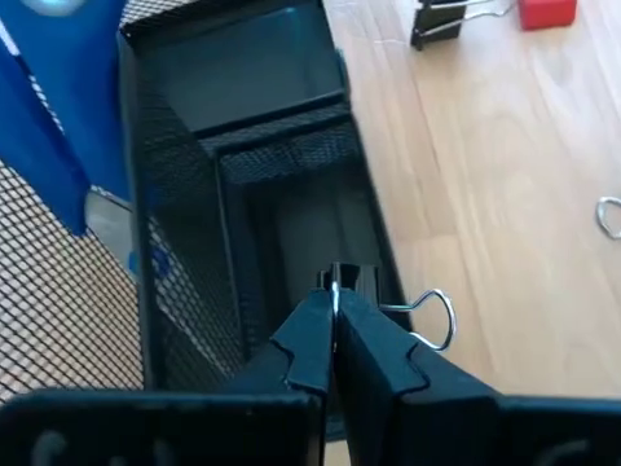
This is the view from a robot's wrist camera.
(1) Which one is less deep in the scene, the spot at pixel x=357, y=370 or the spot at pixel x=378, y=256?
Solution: spot at pixel x=357, y=370
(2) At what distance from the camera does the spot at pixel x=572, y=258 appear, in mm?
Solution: 162
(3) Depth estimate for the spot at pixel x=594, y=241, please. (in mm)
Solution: 162
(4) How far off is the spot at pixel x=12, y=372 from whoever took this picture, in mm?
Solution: 179
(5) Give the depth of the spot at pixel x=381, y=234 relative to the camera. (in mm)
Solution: 170
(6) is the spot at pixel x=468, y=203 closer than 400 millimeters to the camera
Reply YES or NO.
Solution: YES
